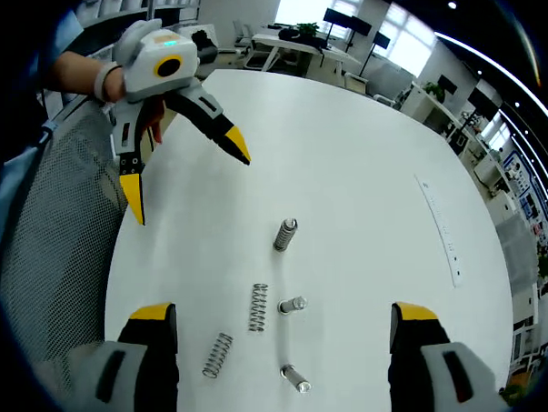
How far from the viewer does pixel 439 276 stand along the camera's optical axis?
0.785 ft

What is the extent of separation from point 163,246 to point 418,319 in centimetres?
25.4

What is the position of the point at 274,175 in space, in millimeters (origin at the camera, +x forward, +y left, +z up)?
(296, 0, 47)

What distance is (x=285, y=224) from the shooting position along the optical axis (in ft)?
0.61

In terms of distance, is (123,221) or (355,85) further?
(355,85)

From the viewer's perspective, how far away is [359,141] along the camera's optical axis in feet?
1.34

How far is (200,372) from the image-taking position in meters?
0.13

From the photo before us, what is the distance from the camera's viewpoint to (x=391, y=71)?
5.430 feet

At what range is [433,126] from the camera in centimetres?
257.2

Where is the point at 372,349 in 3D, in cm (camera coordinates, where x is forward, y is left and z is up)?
(16.7, -12.2, -18.0)

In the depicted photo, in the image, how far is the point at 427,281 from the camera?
0.23 metres

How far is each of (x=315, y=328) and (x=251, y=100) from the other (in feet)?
1.59

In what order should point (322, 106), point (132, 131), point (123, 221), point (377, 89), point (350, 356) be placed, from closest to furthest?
point (132, 131) < point (350, 356) < point (123, 221) < point (322, 106) < point (377, 89)

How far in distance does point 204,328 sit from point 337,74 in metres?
2.38

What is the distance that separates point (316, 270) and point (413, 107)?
391.5 cm

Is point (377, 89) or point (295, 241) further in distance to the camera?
point (377, 89)

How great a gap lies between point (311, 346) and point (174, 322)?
15.6 cm

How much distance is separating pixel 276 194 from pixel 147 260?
19.8 cm

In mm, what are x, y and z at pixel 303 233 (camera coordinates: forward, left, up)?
(248, -38, -36)

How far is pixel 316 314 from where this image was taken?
0.627 ft

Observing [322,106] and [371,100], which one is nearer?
[322,106]

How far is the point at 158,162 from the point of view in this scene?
27.7 cm

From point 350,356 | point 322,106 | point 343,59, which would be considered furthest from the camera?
point 343,59
